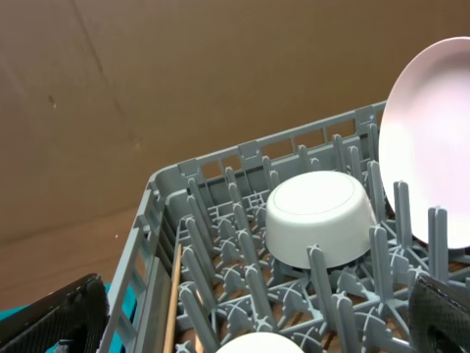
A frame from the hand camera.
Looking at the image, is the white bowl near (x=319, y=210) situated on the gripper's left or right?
Right.
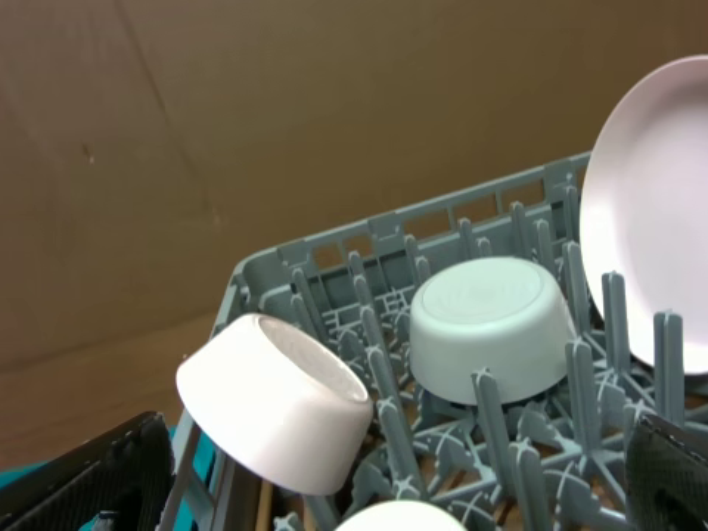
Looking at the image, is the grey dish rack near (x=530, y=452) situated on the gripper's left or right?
Right.
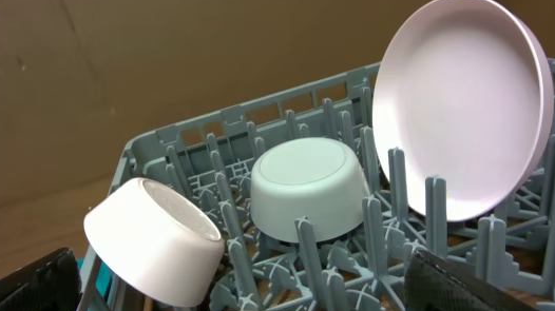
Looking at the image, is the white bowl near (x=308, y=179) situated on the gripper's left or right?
Right.
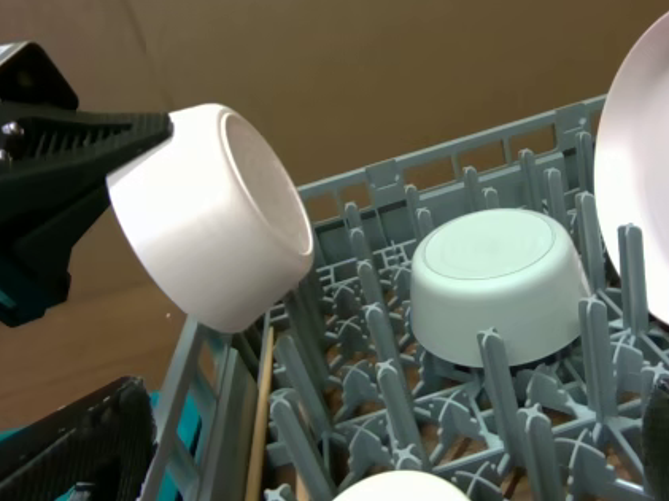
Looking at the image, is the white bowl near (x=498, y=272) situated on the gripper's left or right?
Right.
